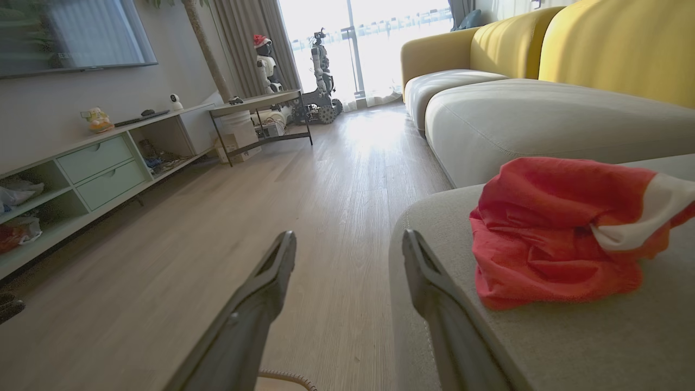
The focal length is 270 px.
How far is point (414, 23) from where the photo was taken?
330.1 centimetres

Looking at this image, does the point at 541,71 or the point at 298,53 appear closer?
the point at 541,71

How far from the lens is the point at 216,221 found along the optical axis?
1363 millimetres

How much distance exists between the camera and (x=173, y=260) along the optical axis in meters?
1.107

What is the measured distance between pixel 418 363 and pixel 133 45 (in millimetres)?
2727

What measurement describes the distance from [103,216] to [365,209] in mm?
1817

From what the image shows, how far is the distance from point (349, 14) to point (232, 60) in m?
1.564

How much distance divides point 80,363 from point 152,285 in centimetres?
29.5

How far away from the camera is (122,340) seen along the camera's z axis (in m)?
0.768

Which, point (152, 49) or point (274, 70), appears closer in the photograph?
point (152, 49)

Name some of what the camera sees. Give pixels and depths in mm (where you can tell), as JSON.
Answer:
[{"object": "low cabinet", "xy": [102, 163], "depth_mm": 1405}, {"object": "grey sofa", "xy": [570, 347], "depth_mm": 198}, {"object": "bright window", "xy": [380, 33]}, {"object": "television", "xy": [76, 35], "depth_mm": 1586}]

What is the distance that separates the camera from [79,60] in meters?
1.592

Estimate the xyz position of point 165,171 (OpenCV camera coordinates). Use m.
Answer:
(-1.211, -0.150, 1.787)

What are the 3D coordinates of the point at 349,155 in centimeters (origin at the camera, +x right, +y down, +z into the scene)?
(2.4, -27.0, 187.8)

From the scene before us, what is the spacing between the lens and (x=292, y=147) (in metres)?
2.409

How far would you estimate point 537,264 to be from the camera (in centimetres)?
22.5

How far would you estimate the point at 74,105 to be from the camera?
158.3 cm

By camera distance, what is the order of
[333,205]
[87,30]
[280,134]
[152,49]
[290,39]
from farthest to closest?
[290,39] > [280,134] > [152,49] > [87,30] > [333,205]
